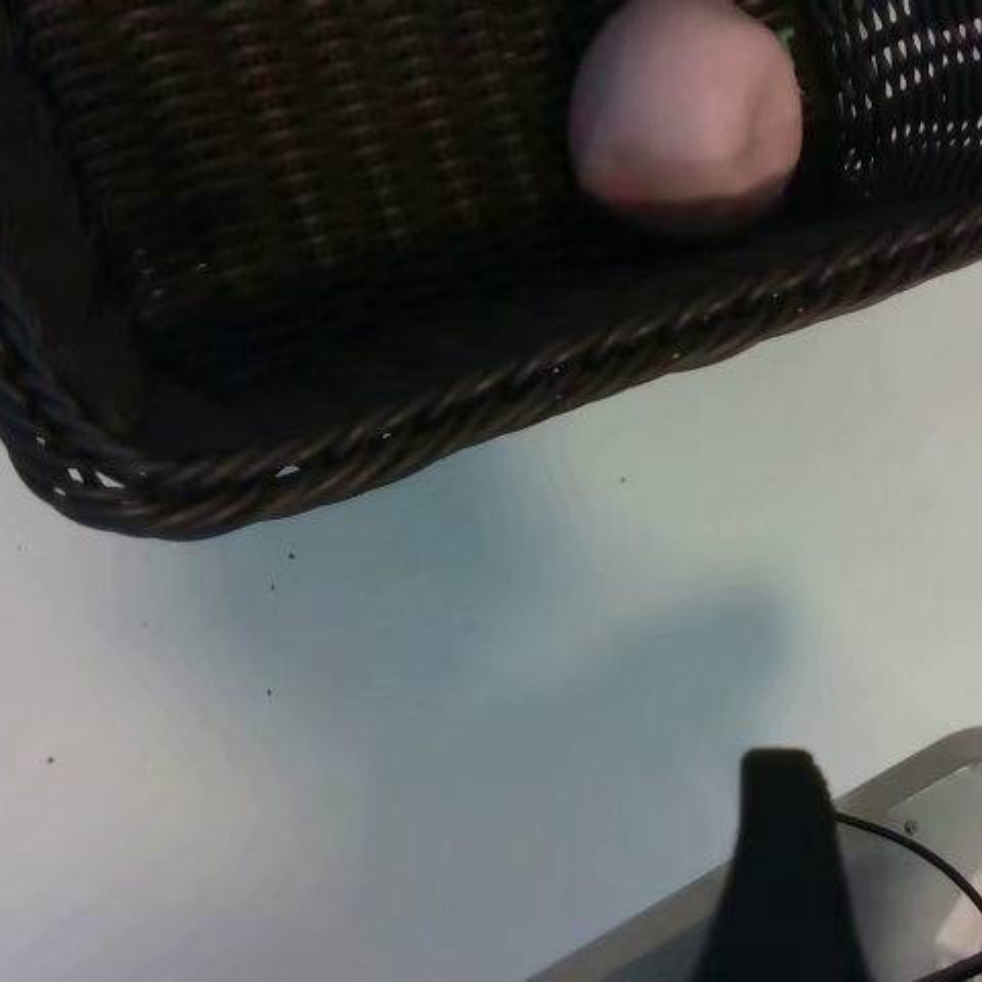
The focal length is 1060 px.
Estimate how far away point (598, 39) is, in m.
0.311
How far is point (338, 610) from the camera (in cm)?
31.8
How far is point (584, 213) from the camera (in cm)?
33.2
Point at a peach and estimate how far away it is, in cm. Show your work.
Location: (686, 107)
Edge pixels: (569, 117), (802, 117)
Size in pixels = 802 − 569 = 233 px
True size ≈ 7.1 cm
Distance from the camera = focal length × true size / size in pixels = 1060 × 7.1 / 233 = 32.3 cm
